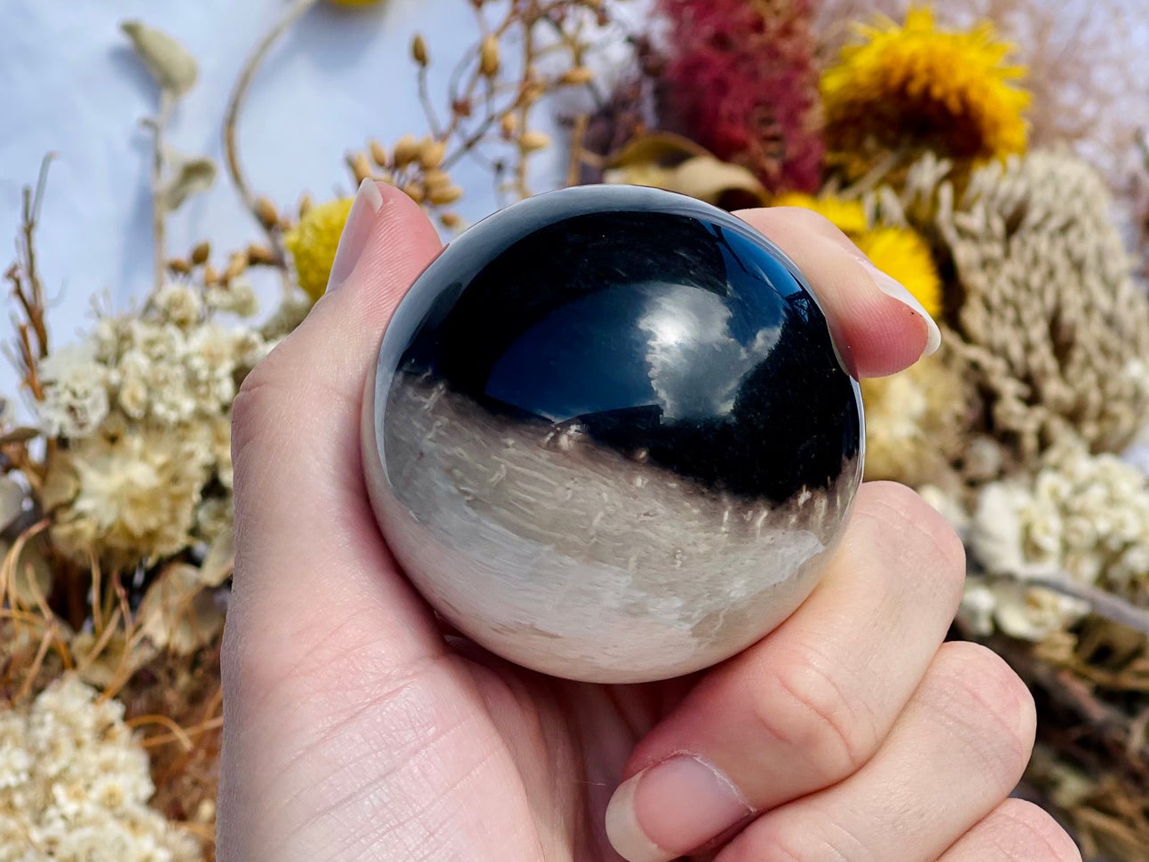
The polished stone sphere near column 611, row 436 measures 5.2 centimeters across.
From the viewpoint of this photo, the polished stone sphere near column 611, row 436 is 20.3 centimeters away.
